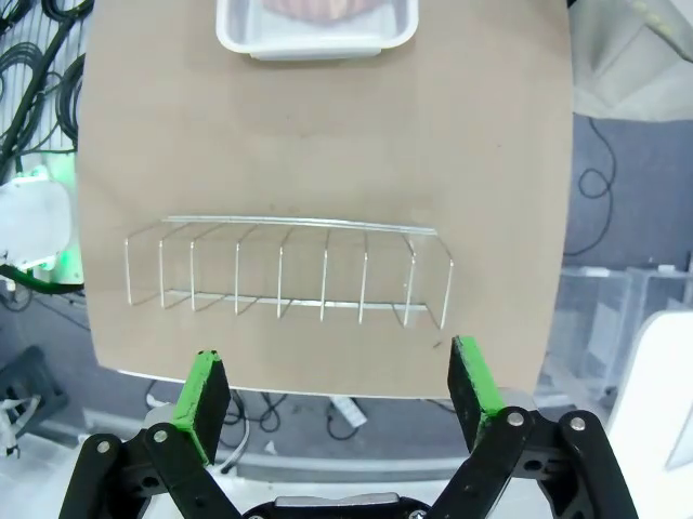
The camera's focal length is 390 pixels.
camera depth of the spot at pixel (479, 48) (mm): 370
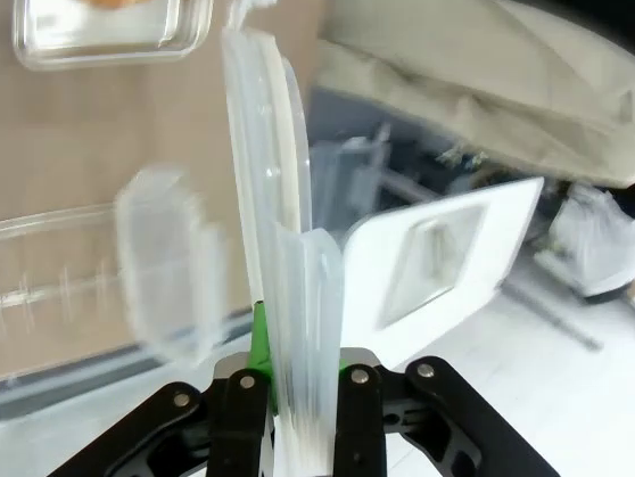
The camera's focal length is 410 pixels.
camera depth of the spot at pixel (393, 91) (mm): 547
